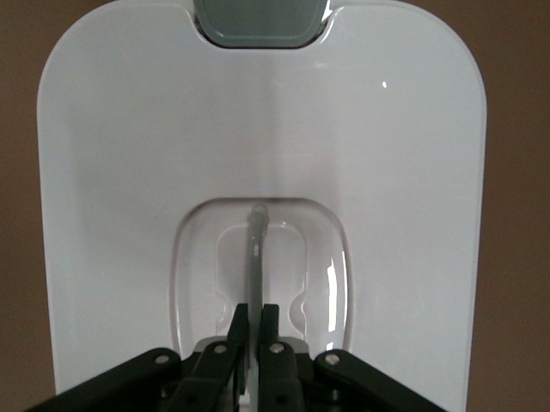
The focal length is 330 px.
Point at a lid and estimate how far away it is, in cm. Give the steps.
Position in the image: (111, 172)
Edge pixels: (41, 186), (481, 209)
Size in pixels = sqrt((481 - 41)^2 + (209 - 186)^2) = 441 px
Actual size ≈ 23.7 cm
Depth = focal length * actual size / size in pixels = 330 * 23.7 / 441 = 17.7 cm
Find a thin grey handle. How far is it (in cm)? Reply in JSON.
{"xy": [256, 239], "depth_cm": 17.5}
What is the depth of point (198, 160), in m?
0.175
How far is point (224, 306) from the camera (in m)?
0.189
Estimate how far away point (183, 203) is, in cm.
18.0
